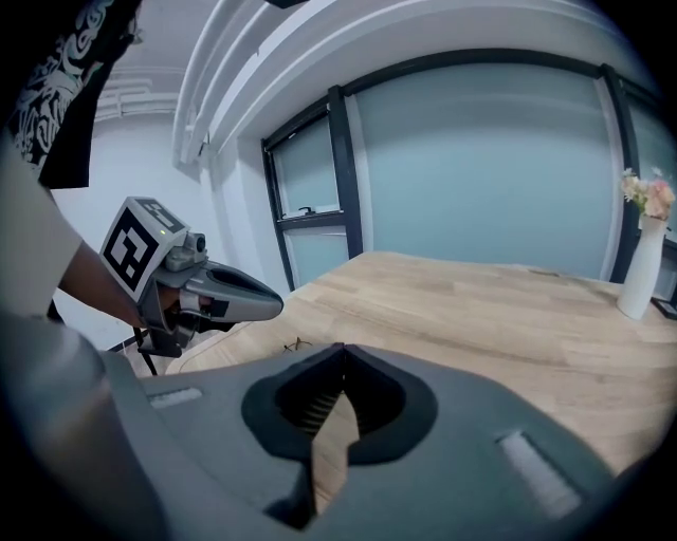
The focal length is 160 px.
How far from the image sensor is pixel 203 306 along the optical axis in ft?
0.420

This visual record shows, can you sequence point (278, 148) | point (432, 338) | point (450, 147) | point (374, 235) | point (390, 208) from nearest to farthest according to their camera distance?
point (432, 338)
point (450, 147)
point (390, 208)
point (374, 235)
point (278, 148)

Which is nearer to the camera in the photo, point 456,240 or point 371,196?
point 456,240

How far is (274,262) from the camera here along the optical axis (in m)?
1.752

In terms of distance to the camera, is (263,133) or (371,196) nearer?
(371,196)

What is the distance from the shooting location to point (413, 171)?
2.710 feet

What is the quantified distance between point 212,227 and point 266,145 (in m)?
1.277

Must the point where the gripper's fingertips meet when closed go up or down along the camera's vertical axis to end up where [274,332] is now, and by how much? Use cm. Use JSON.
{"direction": "down", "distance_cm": 8.4}

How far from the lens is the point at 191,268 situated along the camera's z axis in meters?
0.140

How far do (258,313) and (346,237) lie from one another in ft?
3.384

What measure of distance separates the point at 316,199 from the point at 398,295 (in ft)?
4.018

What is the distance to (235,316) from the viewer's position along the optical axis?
14.3cm

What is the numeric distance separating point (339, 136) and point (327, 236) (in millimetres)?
782

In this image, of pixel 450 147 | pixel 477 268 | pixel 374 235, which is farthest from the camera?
pixel 374 235

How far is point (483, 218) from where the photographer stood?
683 millimetres

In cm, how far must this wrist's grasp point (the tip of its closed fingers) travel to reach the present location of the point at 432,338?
21.1

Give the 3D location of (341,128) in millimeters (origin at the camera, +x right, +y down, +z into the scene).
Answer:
(11, -911, 863)

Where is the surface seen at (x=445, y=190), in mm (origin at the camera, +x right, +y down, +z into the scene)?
(603, -429, 760)

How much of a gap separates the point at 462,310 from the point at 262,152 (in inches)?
80.60

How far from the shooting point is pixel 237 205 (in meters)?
1.528

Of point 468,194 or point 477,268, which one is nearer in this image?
point 477,268

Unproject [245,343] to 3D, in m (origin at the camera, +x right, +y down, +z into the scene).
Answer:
(-0.188, 0.156, 0.277)

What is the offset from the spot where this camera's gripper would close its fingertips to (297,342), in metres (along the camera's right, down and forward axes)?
(-0.068, 0.086, 0.162)

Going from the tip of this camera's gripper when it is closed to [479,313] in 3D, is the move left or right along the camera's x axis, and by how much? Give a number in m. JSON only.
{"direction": "right", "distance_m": 0.285}

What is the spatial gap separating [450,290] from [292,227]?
1520 mm

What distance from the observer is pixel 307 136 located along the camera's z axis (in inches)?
45.35

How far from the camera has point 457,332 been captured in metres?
0.226
